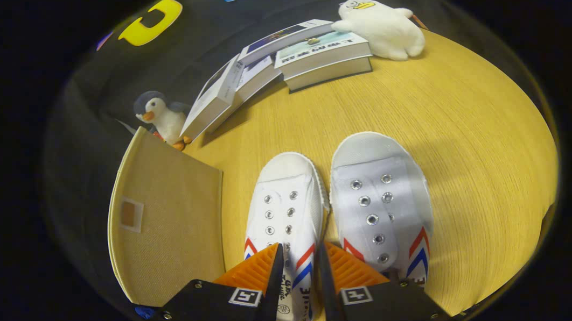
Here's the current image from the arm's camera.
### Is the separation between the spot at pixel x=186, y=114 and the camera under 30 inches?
yes

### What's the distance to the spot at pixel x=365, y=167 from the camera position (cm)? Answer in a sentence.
The spot at pixel x=365, y=167 appears at a camera distance of 14.2 centimeters.

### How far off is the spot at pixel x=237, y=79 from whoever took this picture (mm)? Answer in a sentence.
The camera is separated from the spot at pixel x=237, y=79 by 363 millimeters.

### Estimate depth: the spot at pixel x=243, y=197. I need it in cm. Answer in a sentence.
Looking through the camera, the spot at pixel x=243, y=197 is about 26.4 centimeters away.

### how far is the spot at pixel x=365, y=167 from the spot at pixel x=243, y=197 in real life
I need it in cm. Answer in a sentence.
The Euclidean distance from the spot at pixel x=243, y=197 to the spot at pixel x=365, y=167 measures 19.2 centimeters.

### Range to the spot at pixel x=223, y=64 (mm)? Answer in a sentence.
The spot at pixel x=223, y=64 sits 595 millimeters from the camera.

